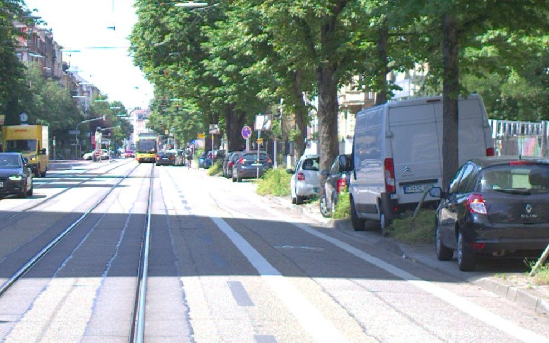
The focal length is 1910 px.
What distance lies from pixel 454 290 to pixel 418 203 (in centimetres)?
1250

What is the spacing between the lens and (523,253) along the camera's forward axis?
82.6 feet

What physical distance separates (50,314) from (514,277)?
743 centimetres

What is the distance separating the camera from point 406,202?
1338 inches

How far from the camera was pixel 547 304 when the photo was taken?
19.6 meters

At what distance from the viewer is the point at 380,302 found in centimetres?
1942

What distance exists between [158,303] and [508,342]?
407 centimetres

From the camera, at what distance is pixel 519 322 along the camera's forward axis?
17.8m

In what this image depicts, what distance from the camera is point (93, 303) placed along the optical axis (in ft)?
59.4

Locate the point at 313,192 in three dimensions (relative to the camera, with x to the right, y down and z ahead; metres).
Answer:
(1.13, 0.59, 55.17)

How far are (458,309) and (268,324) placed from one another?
11.0 feet

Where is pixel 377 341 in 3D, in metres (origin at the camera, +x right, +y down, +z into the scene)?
(0.83, 1.35, 15.37)

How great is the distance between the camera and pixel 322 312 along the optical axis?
17728 millimetres

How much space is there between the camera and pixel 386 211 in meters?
36.4

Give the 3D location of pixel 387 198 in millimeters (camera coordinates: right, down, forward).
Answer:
(2138, 510, 36313)

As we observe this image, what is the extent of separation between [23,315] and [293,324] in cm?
250

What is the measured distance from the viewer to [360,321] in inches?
674
